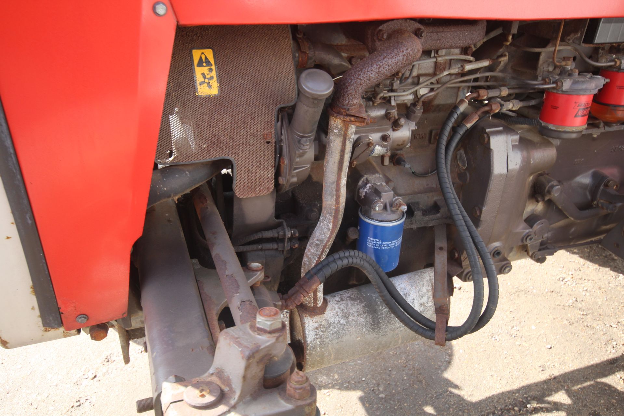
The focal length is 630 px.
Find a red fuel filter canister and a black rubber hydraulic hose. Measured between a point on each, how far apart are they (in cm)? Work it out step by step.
Red fuel filter canister: at (568, 105), depth ≈ 141.7 cm
Black rubber hydraulic hose: at (460, 217), depth ≈ 136.8 cm
Difference across the image ≈ 36.0 cm
Depth difference = 141.7 − 136.8 = 4.9 cm
Distance = √(difference across the image² + depth difference²) = √(36.0² + 4.9²) = 36.3 cm
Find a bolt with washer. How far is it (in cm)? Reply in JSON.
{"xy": [202, 394], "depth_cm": 89.8}
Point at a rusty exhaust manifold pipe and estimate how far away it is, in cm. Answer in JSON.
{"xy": [343, 138], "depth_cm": 115.7}
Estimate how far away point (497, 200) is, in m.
1.482
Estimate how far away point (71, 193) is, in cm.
95.2
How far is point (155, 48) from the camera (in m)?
0.904
